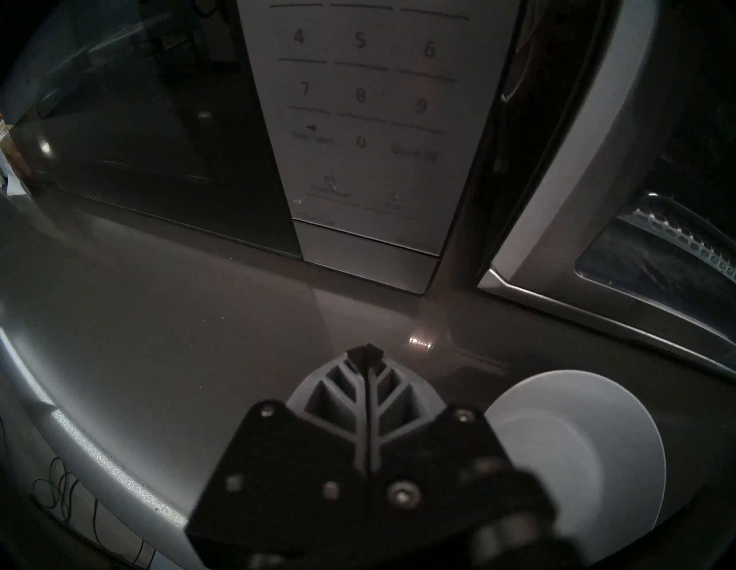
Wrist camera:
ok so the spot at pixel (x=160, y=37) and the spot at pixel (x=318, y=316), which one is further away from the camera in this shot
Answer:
The spot at pixel (x=318, y=316)
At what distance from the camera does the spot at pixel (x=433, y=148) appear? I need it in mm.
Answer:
96 millimetres
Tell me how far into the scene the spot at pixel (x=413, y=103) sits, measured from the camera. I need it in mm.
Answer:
85 millimetres
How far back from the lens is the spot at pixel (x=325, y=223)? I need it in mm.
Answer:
150 millimetres
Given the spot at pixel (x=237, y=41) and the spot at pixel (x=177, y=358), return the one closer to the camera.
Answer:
The spot at pixel (x=237, y=41)
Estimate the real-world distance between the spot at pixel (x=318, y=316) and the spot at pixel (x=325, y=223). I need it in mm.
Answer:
68 millimetres
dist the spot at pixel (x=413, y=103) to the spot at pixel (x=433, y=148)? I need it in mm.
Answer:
17 millimetres
